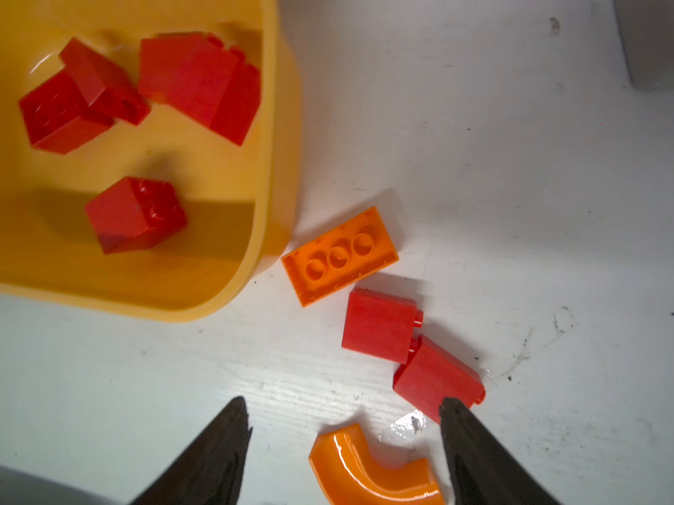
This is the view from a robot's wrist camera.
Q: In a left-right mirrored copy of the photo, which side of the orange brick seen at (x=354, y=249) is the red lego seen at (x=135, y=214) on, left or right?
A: right
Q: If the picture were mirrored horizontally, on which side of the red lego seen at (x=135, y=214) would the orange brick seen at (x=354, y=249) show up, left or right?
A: left
